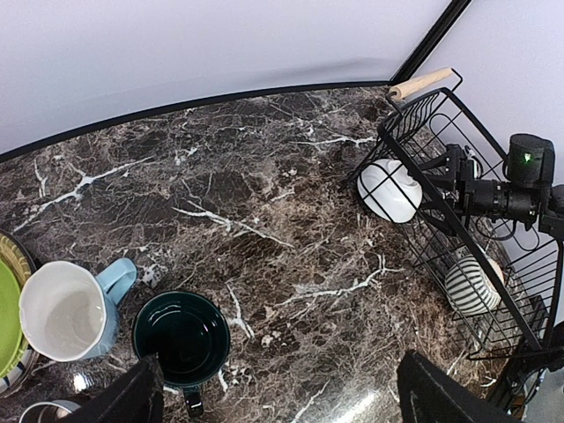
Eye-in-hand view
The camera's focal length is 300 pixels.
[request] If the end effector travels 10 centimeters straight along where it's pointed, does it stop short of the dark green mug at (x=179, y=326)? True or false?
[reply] True.
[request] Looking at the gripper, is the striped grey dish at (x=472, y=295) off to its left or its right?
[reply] Right.
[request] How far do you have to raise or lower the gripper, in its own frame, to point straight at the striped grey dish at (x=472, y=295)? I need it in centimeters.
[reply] Down by 18.2 centimeters.
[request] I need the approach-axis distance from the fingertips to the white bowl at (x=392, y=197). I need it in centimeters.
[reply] 33.5 centimeters.
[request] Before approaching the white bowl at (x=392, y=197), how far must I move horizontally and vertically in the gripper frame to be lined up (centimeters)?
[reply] Right by 17.0 centimeters, down by 6.5 centimeters.
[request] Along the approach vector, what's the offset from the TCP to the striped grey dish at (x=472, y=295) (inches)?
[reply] 9.3 inches.
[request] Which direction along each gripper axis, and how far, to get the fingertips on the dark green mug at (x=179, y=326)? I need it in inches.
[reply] Left by 4.4 inches, down by 6.2 inches, forward by 6.7 inches.
